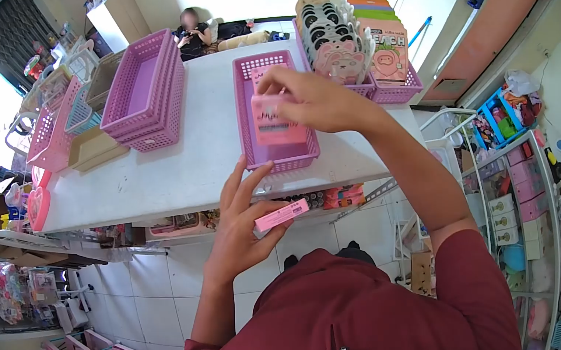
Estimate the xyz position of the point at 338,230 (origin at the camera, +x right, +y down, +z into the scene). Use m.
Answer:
(0.386, 0.374, 1.458)

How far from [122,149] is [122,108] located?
0.367 ft

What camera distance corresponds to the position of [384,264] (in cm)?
130.0

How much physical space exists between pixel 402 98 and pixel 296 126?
272mm

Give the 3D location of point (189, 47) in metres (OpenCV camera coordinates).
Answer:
(-0.905, -1.266, 1.846)

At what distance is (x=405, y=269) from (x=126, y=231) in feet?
5.007

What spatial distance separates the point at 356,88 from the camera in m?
0.393

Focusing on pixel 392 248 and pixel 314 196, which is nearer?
pixel 314 196

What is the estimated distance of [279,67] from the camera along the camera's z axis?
0.895 ft

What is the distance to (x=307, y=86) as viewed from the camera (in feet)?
0.839

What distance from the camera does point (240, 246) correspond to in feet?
0.968

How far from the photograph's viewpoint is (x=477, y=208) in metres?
1.011

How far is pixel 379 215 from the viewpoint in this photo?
139.0cm

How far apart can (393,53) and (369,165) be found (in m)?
0.257

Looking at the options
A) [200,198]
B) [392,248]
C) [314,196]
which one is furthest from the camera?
[392,248]

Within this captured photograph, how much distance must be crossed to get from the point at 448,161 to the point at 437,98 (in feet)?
2.621

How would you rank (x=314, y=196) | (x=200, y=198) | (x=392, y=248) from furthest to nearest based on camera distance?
1. (x=392, y=248)
2. (x=314, y=196)
3. (x=200, y=198)

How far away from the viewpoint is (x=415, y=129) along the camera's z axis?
17.44 inches

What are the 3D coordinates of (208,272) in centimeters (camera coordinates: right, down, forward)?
(-11.3, 15.1, 31.7)

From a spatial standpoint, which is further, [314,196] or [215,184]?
[314,196]

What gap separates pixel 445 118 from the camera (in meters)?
1.635

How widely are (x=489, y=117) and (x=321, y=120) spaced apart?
2.113 m
